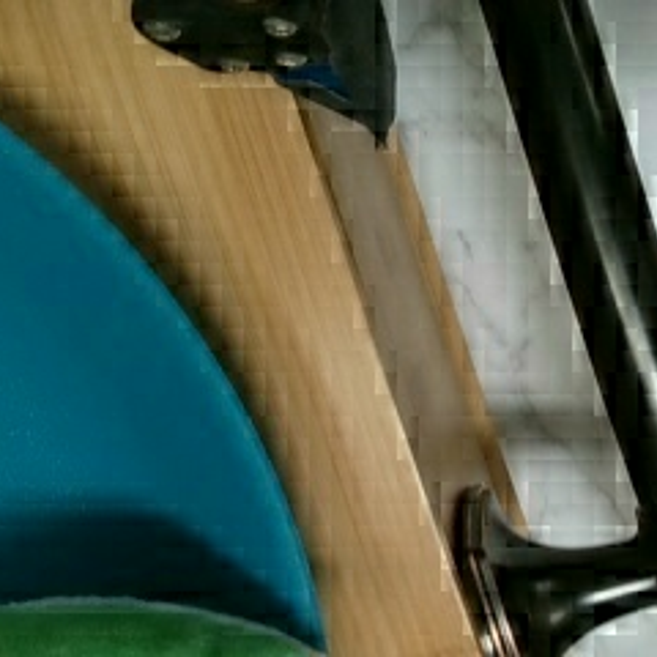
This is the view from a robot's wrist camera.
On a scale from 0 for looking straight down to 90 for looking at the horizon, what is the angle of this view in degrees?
16
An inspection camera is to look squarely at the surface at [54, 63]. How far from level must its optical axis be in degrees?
87
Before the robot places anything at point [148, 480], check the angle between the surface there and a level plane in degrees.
21
